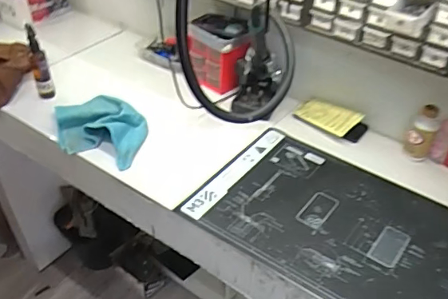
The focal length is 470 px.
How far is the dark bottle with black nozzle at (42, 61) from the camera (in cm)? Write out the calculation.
Endpoints: (27, 23), (48, 99)
True size ≈ 16.8 cm
Size in the image = sqrt((48 - 27)^2 + (99 - 23)^2) = 79 px
Depth = focal length * true size / size in the image = 470 * 16.8 / 79 = 99.9 cm
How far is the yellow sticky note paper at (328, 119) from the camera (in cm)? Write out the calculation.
Endpoints: (297, 107), (354, 127)
True size ≈ 13.7 cm
Size in the image = sqrt((354 - 297)^2 + (127 - 107)^2) = 60 px
Depth = focal length * true size / size in the image = 470 * 13.7 / 60 = 107.3 cm
